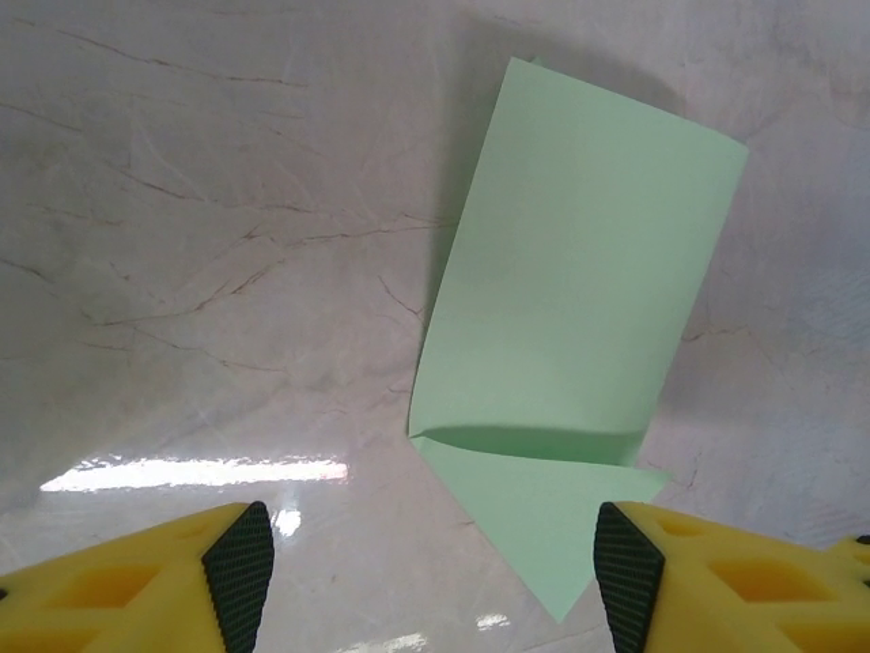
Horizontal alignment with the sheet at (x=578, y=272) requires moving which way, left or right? right
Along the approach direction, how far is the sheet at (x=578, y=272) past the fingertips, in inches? 3.7
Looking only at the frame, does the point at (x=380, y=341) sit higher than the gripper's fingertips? yes
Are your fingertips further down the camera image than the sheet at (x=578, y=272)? yes
